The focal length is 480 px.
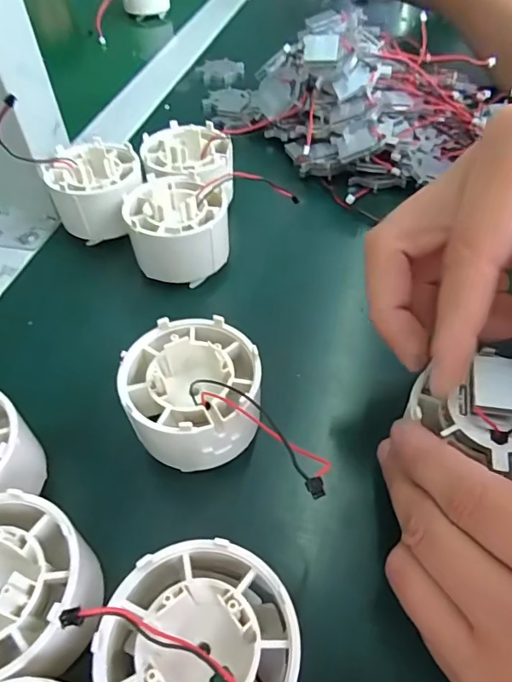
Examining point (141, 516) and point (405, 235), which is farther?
point (141, 516)

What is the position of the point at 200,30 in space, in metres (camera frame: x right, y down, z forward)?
(-0.061, -0.343, 0.553)

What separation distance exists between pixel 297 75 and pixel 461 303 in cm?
25.2

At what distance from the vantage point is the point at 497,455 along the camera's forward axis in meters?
0.146

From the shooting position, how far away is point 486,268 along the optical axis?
0.142 meters

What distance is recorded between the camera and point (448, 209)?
161 mm

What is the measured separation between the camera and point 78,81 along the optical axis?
5.803 ft

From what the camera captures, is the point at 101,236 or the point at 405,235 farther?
the point at 101,236

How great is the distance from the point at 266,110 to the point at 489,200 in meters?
0.238

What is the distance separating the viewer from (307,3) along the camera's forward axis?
24.84 inches

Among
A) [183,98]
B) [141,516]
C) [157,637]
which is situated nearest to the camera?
[157,637]

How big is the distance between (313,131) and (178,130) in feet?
0.291

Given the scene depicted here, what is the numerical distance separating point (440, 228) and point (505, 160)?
0.088ft

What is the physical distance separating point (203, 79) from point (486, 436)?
0.412m

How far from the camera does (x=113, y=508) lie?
19.0cm

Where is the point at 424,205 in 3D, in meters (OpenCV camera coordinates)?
(0.057, -0.046, 0.165)

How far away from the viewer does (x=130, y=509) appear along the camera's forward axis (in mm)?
193

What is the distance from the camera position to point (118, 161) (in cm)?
28.0

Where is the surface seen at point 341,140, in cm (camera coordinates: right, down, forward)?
(5.3, -12.3, 30.3)

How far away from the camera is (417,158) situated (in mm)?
311

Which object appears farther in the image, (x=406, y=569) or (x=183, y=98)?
(x=183, y=98)

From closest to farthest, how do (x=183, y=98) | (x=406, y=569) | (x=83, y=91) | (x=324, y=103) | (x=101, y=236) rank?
(x=406, y=569), (x=101, y=236), (x=324, y=103), (x=183, y=98), (x=83, y=91)
